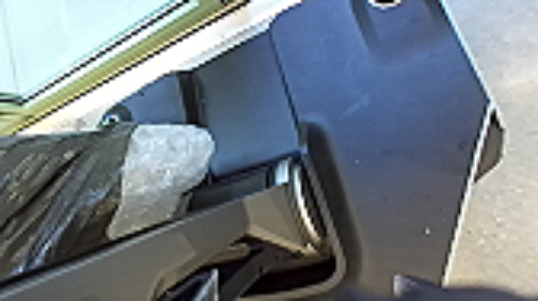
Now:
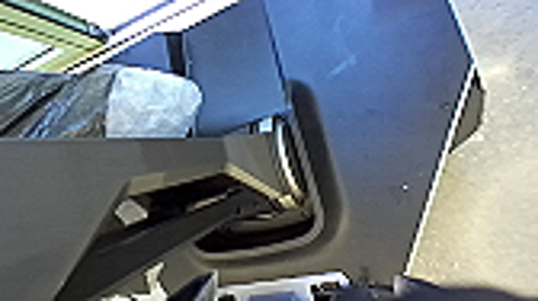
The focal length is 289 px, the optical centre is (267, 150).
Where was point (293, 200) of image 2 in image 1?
[312, 247]
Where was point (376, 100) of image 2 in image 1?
[392, 141]
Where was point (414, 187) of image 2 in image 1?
[437, 232]
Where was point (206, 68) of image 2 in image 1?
[218, 107]
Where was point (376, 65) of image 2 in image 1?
[389, 105]
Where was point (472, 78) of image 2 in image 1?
[491, 116]
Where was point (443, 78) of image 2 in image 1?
[460, 118]
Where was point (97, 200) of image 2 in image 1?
out of view
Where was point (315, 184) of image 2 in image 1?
[334, 228]
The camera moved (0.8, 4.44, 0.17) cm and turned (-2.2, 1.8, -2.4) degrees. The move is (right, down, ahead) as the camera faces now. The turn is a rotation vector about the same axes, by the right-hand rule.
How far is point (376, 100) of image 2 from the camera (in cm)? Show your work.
Same point in image 1: (392, 141)
Lens distortion: small
Corrected for the turn = (392, 141) rotated by (2.2, -1.8, 2.4) degrees = (382, 135)
Disparity in y = 135 - 100 = 35 px
Pixels from centre = 135 - 150 = -15 px
Depth = (focal length · move down - pixels from centre · move ahead) / disparity = (289 · 4.44 - (-15) · 0.17) / 35 = (1283.16 - (-2.55)) / 35 = 1285.71 / 35 = 36.7 cm
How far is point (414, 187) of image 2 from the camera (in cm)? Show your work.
Same point in image 1: (437, 232)
Lens distortion: small
Corrected for the turn = (437, 232) rotated by (2.2, -1.8, 2.4) degrees = (420, 225)
Disparity in y = 225 - 187 = 38 px
Pixels from centre = 225 - 150 = 75 px
Depth = (focal length · move down - pixels from centre · move ahead) / disparity = (289 · 4.44 - 75 · 0.17) / 38 = (1283.16 - 12.75) / 38 = 1270.41 / 38 = 33.4 cm
